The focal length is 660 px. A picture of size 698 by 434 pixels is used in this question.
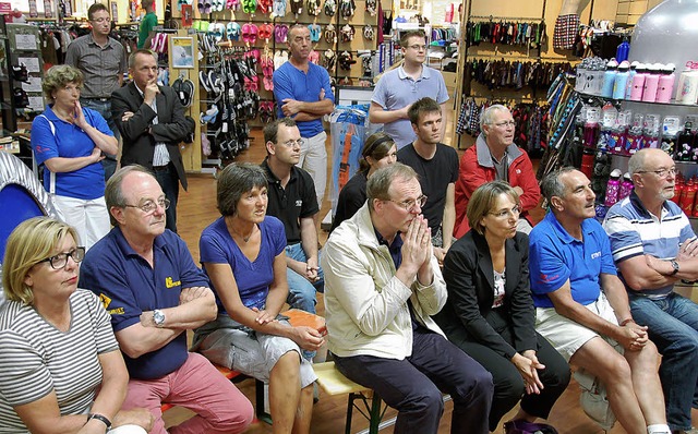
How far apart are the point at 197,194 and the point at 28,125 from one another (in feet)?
12.4

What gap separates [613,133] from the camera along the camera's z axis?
4633mm

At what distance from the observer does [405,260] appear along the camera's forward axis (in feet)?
8.71

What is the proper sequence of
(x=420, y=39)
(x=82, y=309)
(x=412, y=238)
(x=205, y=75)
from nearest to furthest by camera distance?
(x=82, y=309) → (x=412, y=238) → (x=420, y=39) → (x=205, y=75)

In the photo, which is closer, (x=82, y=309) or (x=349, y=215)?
(x=82, y=309)

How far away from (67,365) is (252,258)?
1.02 m

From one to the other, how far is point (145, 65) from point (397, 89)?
1822mm

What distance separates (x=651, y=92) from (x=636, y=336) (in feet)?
6.83

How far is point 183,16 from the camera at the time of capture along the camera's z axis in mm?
10633

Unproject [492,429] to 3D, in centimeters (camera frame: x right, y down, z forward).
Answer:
(66, 97, 302)

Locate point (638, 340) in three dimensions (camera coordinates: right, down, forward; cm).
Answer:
(136, 58, 311)

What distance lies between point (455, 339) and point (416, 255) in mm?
591

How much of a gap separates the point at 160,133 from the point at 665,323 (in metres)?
3.34

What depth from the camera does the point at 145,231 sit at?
2486 mm

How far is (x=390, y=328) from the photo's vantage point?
277cm

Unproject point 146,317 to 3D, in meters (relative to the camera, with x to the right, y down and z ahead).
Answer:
(-0.74, 0.37, 2.43)

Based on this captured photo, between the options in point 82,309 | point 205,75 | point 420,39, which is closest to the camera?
point 82,309

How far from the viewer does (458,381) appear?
8.93 ft

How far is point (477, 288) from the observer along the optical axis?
2.98 metres

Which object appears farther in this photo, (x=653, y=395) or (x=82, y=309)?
(x=653, y=395)

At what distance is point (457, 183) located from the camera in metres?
4.36

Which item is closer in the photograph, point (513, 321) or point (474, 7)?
point (513, 321)

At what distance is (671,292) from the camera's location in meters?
3.59
